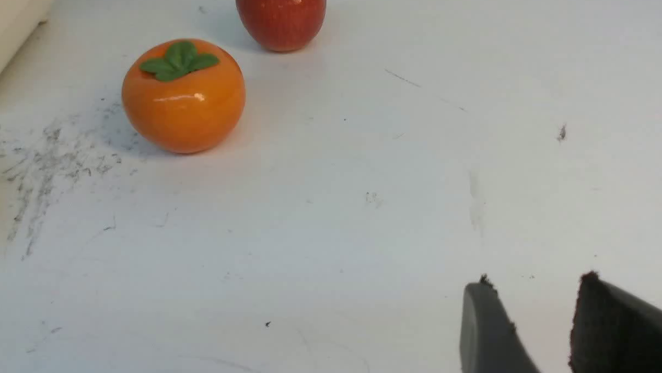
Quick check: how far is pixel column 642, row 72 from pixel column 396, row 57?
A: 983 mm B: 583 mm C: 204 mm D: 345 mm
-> C
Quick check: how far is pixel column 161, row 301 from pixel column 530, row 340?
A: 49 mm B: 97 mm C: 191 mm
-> C
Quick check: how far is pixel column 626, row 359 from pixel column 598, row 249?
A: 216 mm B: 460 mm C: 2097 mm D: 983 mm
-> A
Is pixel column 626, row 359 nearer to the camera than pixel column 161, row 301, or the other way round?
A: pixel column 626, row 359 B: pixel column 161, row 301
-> A
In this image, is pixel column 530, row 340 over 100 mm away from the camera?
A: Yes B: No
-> A
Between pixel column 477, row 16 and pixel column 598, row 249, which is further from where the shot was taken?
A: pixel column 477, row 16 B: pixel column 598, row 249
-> A
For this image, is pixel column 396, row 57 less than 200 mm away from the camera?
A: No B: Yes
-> A
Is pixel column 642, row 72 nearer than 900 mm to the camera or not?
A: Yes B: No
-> A
